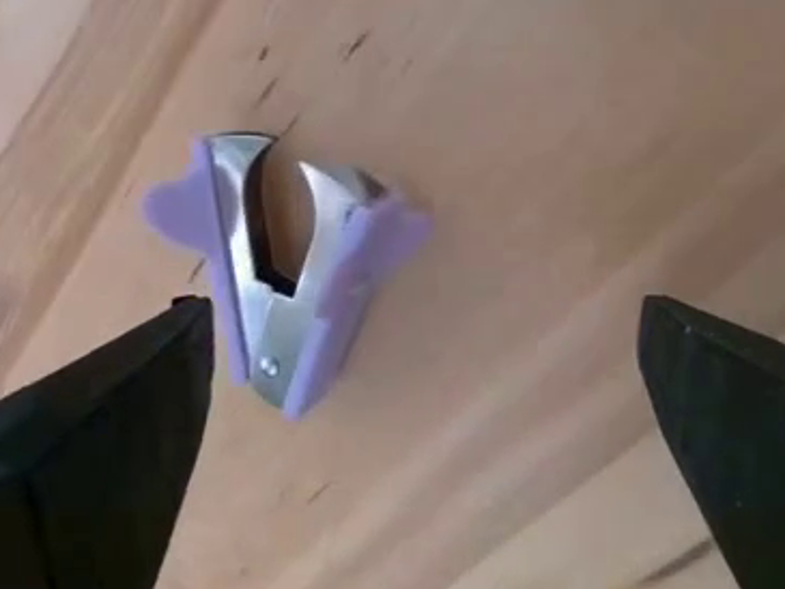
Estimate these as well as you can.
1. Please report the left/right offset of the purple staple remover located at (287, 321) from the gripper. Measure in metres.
left by 0.026 m
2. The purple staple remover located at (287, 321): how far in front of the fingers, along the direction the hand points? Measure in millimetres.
18 mm
